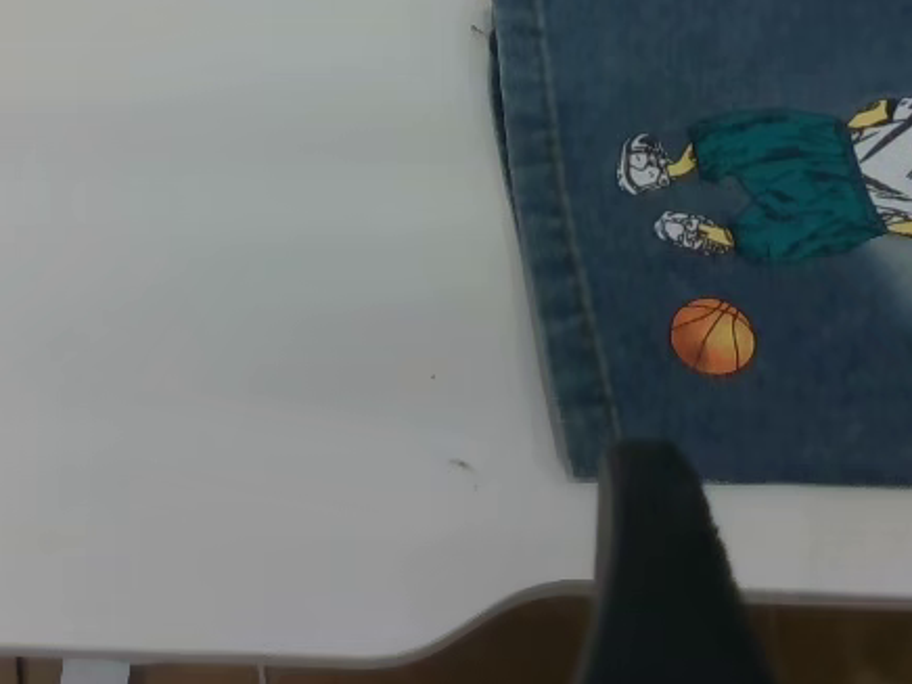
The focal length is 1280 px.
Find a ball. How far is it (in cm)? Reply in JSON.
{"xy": [712, 333], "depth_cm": 42.9}
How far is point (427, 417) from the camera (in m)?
0.431
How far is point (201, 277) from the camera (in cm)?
46.0
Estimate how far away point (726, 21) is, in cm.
48.9
